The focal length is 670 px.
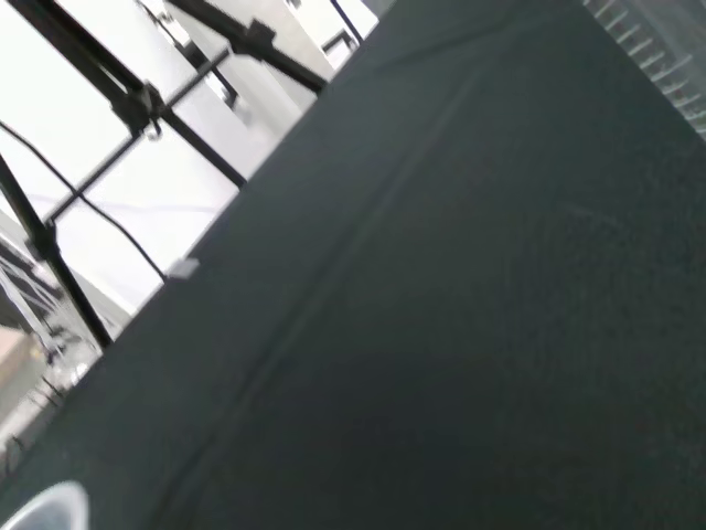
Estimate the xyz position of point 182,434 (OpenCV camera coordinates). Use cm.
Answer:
(-10.5, 10.2, 41.1)

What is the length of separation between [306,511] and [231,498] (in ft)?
0.187

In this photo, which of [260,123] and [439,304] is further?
[260,123]

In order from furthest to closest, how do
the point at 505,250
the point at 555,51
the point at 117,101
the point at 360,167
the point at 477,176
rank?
the point at 117,101
the point at 360,167
the point at 555,51
the point at 477,176
the point at 505,250

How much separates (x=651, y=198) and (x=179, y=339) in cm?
34.6

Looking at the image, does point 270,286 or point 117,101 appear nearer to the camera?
point 270,286

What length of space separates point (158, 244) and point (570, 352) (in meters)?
2.294

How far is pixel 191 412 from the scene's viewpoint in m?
0.422

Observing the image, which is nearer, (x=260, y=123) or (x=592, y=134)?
(x=592, y=134)

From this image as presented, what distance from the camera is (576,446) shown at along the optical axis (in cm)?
23.9

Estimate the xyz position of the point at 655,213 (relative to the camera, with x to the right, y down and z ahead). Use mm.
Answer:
(130, -23, 294)

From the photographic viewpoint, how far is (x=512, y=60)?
487 millimetres

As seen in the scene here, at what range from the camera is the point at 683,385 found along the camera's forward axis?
23.0cm

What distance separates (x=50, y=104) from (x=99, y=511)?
2.006 m

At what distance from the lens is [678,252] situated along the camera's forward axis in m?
0.271

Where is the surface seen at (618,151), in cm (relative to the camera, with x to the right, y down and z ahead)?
(13.1, -5.7, 34.0)

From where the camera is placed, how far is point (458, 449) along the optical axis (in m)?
0.271

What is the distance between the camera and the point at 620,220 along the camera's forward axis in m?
0.305

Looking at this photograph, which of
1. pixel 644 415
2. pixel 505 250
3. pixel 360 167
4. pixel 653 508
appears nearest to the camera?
pixel 653 508

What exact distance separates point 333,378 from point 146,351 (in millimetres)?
233

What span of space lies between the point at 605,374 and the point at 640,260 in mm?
57

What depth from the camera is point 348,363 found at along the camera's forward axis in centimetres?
35.6

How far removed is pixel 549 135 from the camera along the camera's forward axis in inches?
15.31
